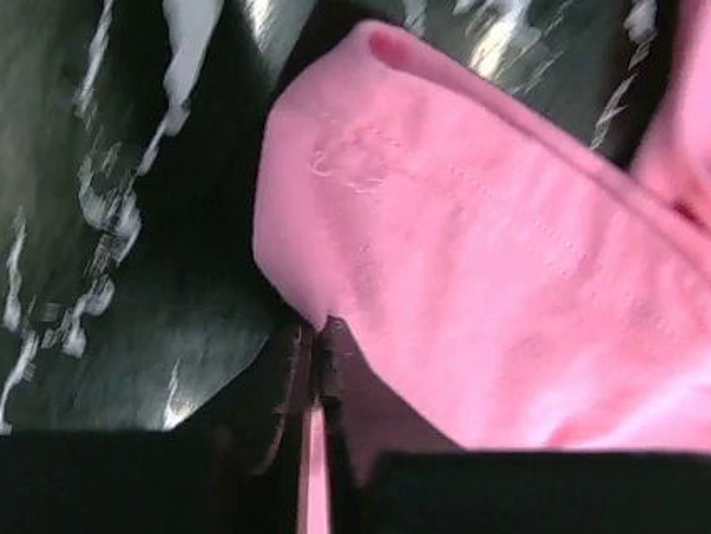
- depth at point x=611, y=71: 0.142 meters.
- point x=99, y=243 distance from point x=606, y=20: 0.113 meters.
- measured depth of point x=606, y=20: 0.135 meters.
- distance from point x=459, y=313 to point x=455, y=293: 0.006 meters.
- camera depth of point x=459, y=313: 0.155 meters.
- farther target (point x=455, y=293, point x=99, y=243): Point x=455, y=293.
